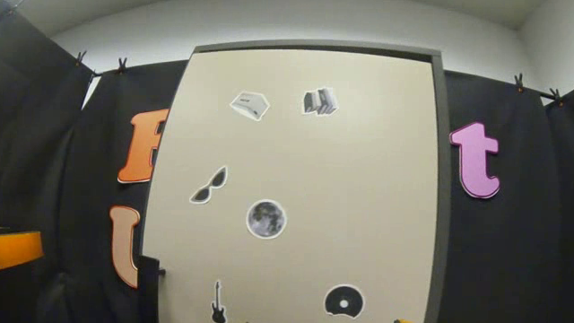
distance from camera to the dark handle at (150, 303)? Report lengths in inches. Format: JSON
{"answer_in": 12.8}
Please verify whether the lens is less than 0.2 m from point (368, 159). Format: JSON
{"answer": false}
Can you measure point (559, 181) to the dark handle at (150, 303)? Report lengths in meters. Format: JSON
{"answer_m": 1.242}
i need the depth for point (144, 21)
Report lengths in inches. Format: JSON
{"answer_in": 61.7}
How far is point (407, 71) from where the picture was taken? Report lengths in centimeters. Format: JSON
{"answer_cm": 40.9}
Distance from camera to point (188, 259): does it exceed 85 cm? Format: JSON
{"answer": false}
